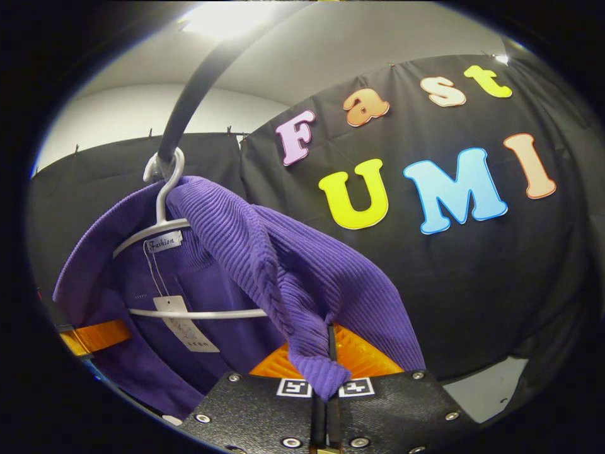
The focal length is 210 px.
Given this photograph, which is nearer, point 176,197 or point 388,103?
point 176,197

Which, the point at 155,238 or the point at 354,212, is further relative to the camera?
the point at 354,212

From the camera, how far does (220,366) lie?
16.1 cm

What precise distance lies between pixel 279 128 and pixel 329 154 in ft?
1.552

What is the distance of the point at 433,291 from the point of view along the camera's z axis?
77.2cm

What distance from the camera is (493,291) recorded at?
22.90 inches

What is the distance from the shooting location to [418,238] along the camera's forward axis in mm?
825

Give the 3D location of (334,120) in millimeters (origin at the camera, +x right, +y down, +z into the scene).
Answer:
(169, -715, 1027)

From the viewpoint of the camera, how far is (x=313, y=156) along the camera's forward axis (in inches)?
44.90

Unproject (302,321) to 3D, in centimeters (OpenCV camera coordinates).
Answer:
(-0.1, 6.4, 10.9)

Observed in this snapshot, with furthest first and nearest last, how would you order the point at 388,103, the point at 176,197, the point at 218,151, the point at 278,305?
the point at 218,151, the point at 388,103, the point at 176,197, the point at 278,305

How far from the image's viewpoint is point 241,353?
0.508 ft

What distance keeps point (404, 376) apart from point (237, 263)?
112 mm

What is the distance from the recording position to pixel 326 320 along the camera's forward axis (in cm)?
12.1

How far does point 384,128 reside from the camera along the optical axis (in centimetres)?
88.1

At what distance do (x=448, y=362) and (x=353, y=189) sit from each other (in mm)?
1316

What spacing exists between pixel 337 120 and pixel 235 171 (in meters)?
0.800

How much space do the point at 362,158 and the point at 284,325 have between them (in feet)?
3.434

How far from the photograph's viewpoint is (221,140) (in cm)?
139.8

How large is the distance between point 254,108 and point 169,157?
2.396 metres

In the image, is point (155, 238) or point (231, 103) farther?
point (231, 103)

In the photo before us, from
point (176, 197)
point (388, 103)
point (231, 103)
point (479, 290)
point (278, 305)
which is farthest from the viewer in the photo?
point (231, 103)

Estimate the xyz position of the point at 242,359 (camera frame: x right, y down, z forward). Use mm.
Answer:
(-64, 147, 154)
